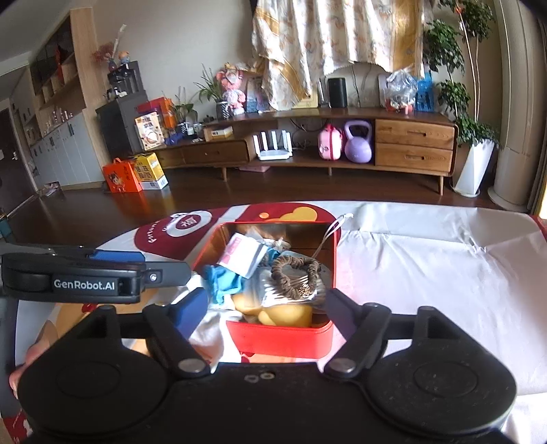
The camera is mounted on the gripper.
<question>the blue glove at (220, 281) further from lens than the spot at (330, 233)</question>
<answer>no</answer>
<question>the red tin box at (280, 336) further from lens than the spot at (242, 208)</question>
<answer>no</answer>
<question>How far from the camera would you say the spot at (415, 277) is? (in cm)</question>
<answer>32 centimetres</answer>
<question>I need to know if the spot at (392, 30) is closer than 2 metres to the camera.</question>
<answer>yes</answer>
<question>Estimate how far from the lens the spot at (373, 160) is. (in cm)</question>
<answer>142 centimetres</answer>
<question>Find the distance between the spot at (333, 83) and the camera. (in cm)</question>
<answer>141 centimetres</answer>
